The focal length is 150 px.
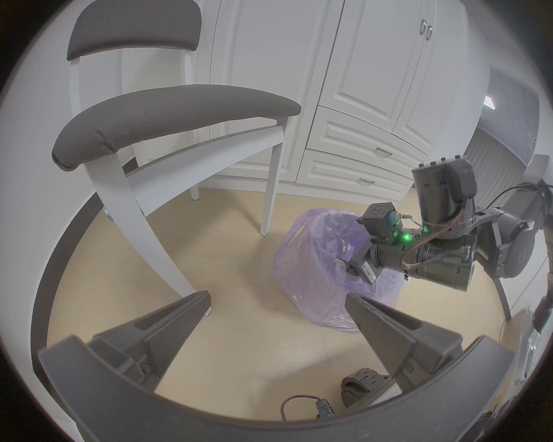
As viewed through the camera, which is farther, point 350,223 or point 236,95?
point 350,223

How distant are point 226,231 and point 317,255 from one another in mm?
401

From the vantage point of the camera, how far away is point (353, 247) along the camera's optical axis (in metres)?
0.39

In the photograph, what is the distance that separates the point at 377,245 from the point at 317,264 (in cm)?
10.1

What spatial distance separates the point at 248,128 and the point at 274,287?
0.58m

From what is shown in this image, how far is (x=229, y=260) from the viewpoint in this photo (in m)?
0.47

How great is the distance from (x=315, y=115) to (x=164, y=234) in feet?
2.42

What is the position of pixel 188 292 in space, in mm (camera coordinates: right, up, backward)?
(-153, -122, -222)

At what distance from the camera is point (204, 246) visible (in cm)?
48.8

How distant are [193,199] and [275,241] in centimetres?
43.2

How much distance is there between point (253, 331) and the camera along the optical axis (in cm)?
33.5

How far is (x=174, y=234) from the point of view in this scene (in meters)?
0.49

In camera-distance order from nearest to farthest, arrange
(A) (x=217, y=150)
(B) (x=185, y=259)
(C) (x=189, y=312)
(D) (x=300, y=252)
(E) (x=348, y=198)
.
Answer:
1. (C) (x=189, y=312)
2. (A) (x=217, y=150)
3. (D) (x=300, y=252)
4. (B) (x=185, y=259)
5. (E) (x=348, y=198)

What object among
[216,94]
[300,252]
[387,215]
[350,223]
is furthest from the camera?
[350,223]

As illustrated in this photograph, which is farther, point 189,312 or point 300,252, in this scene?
point 300,252

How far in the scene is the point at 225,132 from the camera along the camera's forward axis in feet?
1.71

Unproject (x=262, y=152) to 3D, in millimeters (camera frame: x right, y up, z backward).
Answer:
(-57, 301, -606)

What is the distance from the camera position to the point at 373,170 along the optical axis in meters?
0.68

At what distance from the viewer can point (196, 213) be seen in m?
0.58

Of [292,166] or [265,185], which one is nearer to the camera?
[292,166]

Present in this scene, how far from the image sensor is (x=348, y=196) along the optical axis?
2.689 ft

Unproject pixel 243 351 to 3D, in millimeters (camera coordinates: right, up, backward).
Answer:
(-81, -322, -294)

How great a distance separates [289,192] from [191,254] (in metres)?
0.55
